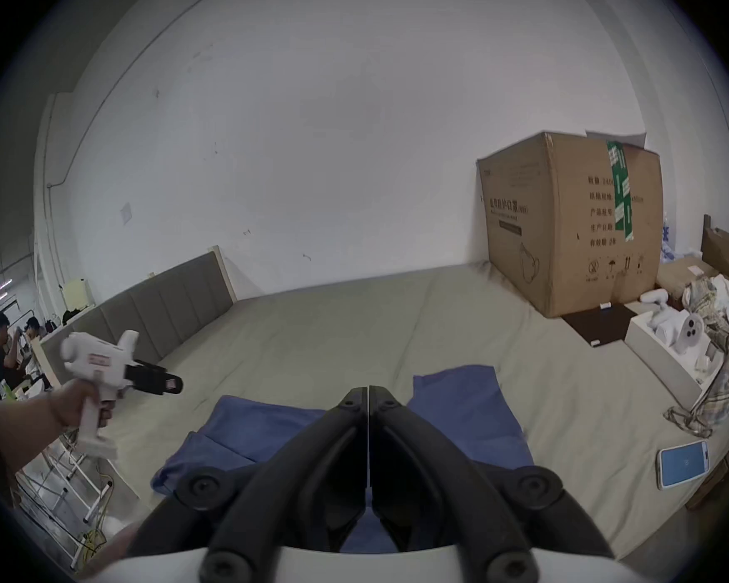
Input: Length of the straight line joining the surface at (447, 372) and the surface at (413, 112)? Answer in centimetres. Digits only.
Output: 108.2
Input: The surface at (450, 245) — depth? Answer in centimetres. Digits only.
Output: 109.5
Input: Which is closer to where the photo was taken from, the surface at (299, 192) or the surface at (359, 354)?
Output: surface at (359, 354)
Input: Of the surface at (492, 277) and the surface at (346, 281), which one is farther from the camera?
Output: surface at (346, 281)
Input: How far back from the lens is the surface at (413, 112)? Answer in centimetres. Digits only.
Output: 87.9
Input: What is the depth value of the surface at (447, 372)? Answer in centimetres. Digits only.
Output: 46.0
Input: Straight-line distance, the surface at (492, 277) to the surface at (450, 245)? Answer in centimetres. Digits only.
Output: 29.6
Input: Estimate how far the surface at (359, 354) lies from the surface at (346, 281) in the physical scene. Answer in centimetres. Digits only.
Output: 66.9
